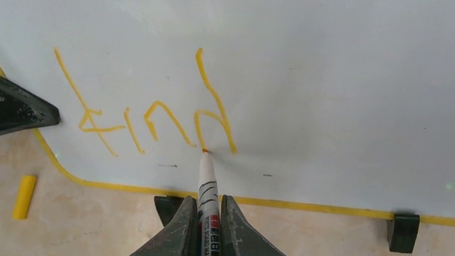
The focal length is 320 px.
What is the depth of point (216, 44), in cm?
15.4
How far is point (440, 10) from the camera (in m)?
0.12
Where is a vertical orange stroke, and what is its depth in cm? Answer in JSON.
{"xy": [207, 112], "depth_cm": 18.2}
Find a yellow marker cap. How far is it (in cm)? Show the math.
Location: (28, 180)
Edge pixels: (17, 219), (30, 175)
Apparent span = √((30 - 17)² + (219 - 175)²) = 46 px
Physical span ≈ 4.2 cm
Depth = focal length · physical span / apparent span = 320 · 4.2 / 46 = 29.2 cm
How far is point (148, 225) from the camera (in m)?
0.27
